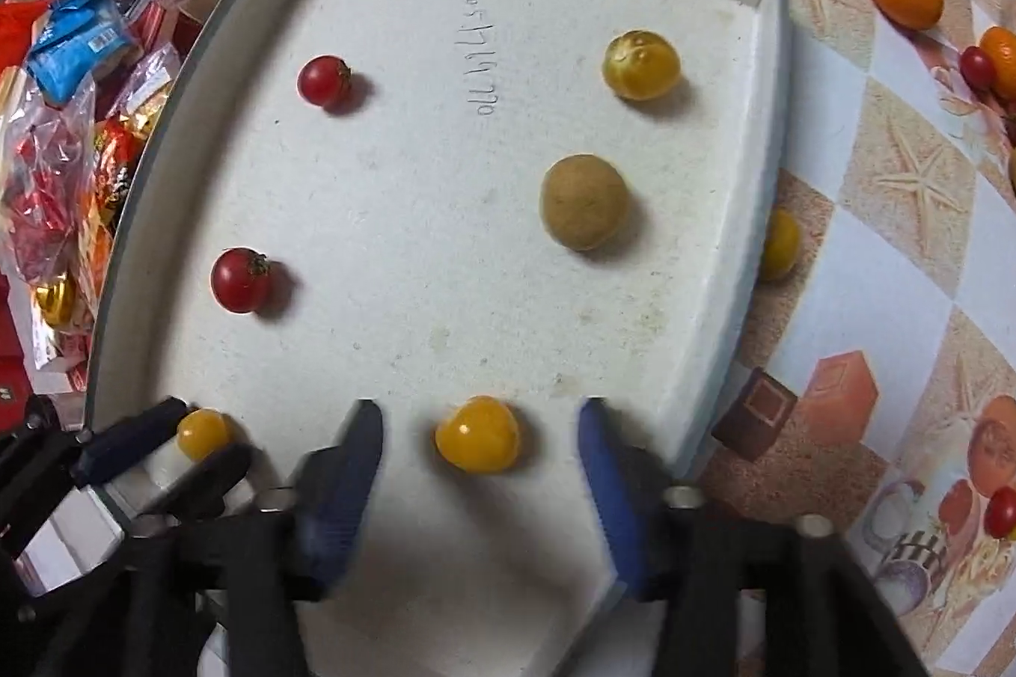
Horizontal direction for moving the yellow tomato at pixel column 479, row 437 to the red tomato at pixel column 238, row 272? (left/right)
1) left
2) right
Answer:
1)
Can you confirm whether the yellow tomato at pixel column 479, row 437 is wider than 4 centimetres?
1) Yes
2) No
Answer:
2)
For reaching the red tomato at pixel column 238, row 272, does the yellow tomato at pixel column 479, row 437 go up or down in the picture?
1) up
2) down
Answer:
1)
